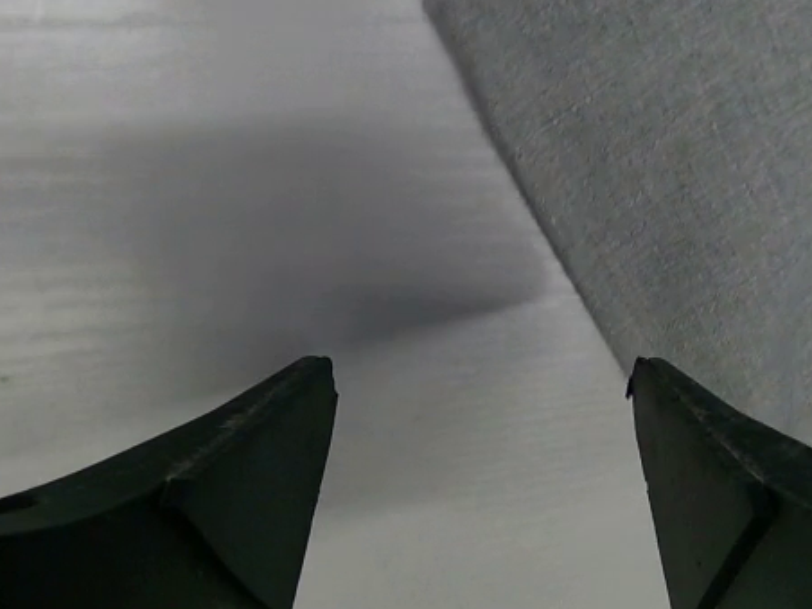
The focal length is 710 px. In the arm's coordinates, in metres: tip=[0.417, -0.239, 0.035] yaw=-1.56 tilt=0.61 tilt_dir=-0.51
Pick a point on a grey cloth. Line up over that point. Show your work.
Grey cloth: at (789, 158)
Spot straight below the gripper: (457, 334)
Offset right in the image ≈ 0.085 m
Offset up in the image ≈ 0.036 m
Image right, in the arm's axes = (cos(yaw), sin(yaw)) = (cos(-1.56), sin(-1.56)) = (0.011, -1.000)
Image up, in the arm's axes = (-sin(yaw), cos(yaw)) = (1.000, 0.011)
Move = offset right * image right + offset up * image up = 0.085 * (0.011, -1.000) + 0.036 * (1.000, 0.011) = (0.037, -0.085) m
New position = tip + move = (0.417, -0.239) + (0.037, -0.085) = (0.454, -0.324) m
Distance to move = sqrt(0.037^2 + (-0.085)^2) = 0.093 m
Lined up already (within 0.02 m)? 0.093 >= 0.02, so no
